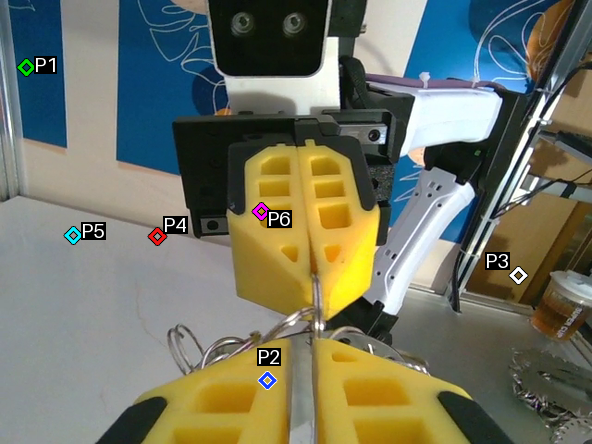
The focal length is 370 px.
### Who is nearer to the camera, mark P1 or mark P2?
mark P2

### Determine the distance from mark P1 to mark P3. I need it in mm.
approx. 1291 millimeters

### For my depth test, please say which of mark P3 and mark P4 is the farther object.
mark P3

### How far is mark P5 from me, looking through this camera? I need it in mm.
approx. 719 millimeters

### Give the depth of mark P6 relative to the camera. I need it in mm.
approx. 119 millimeters

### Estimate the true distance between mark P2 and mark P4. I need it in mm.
approx. 775 millimeters

